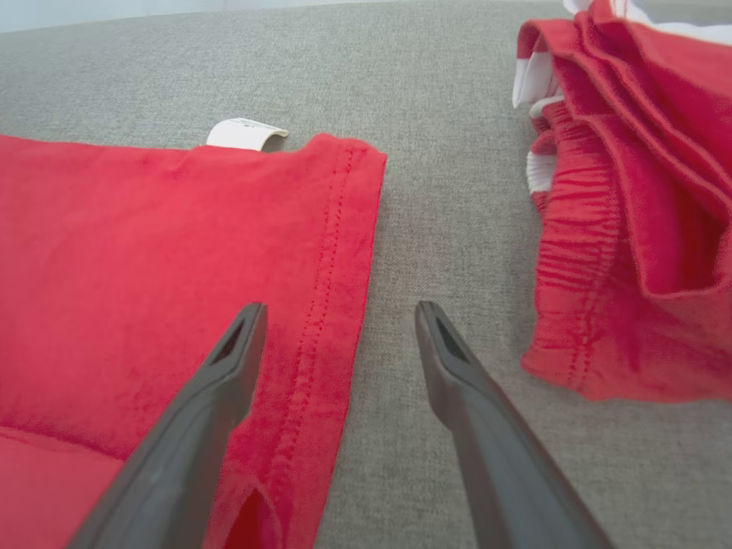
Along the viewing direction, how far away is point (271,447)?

0.10 m

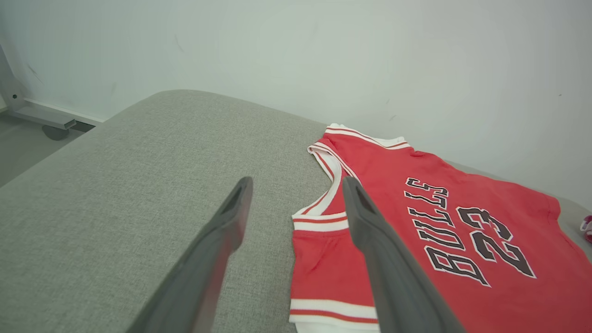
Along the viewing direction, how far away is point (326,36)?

0.51 m

